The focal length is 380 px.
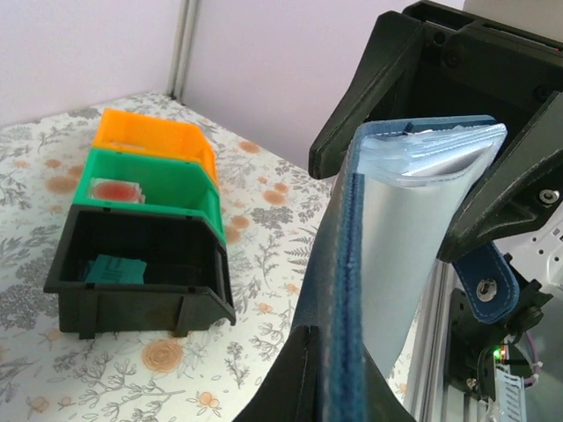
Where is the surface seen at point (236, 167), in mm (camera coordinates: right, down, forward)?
(-85, -84, 745)

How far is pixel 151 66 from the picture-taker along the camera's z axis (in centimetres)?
84.7

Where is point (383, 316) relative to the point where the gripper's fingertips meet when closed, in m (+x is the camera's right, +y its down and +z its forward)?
(0.022, 0.000, 0.027)

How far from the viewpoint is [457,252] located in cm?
12.0

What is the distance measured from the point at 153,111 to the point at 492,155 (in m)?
0.804

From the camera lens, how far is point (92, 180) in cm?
50.0

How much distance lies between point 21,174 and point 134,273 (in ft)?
0.813

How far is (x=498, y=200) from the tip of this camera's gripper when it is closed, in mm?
72

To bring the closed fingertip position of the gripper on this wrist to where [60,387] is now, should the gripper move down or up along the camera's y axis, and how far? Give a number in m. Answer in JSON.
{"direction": "down", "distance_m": 0.125}

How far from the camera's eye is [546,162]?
0.381 feet

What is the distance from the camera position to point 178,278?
0.490 metres

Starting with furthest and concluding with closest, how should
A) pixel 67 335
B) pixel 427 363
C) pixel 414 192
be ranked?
pixel 427 363
pixel 67 335
pixel 414 192

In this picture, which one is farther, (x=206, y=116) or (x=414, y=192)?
(x=206, y=116)

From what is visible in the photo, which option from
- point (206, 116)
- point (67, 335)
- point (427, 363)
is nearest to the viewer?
point (67, 335)

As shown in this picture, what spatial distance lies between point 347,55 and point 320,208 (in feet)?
1.016

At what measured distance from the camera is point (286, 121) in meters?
0.860

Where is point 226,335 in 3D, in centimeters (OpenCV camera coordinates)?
(-6.3, 14.5, 45.0)

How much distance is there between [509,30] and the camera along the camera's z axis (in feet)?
0.502

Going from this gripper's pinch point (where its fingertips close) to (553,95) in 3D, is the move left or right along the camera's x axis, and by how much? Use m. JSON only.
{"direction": "right", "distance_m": 0.085}

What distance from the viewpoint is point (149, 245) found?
1.578 feet

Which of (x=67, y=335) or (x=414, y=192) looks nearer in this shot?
(x=414, y=192)

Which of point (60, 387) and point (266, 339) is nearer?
point (60, 387)

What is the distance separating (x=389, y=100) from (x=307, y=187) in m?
0.601

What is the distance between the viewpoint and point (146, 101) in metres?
0.839

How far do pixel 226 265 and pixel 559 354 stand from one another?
0.569 m

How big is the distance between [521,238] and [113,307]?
0.473 metres

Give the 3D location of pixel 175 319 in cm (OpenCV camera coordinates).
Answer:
(-11.1, 11.5, 41.5)
